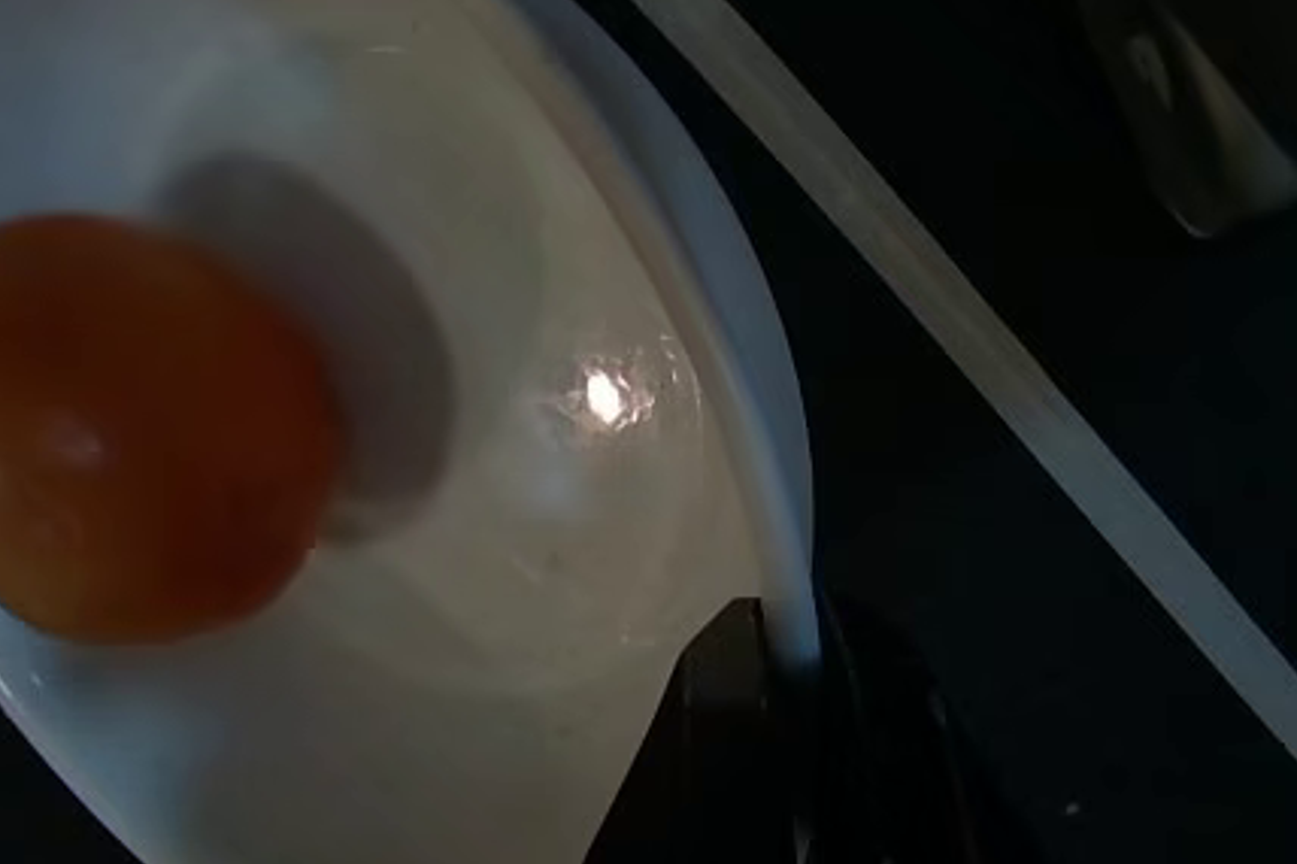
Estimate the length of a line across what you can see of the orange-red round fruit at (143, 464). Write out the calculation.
Actual size ≈ 5.3 cm
Endpoints: (44, 215), (209, 629)
Size in the image = √((209 - 44)² + (629 - 215)²) = 446 px
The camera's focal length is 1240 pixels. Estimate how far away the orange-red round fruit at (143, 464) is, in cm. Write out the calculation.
Depth = focal length · actual size / size in the image = 1240 · 5.3 / 446 = 14.7 cm
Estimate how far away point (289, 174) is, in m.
0.15
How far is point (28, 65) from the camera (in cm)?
13.9
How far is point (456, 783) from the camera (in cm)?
16.5
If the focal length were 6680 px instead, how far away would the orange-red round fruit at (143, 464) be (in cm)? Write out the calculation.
Depth = focal length · actual size / size in the image = 6680 · 5.3 / 446 = 79.4 cm
